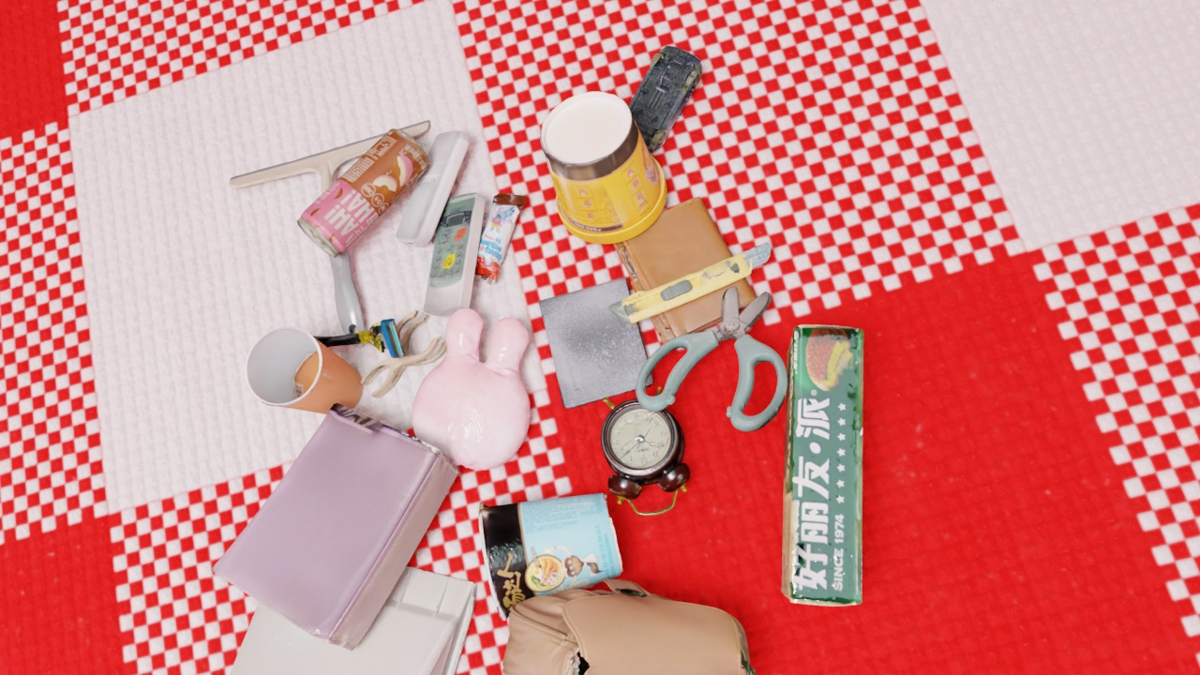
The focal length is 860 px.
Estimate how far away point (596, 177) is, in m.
0.813
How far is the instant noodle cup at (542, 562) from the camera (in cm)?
80.9
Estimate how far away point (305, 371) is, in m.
0.831
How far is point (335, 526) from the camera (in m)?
0.780
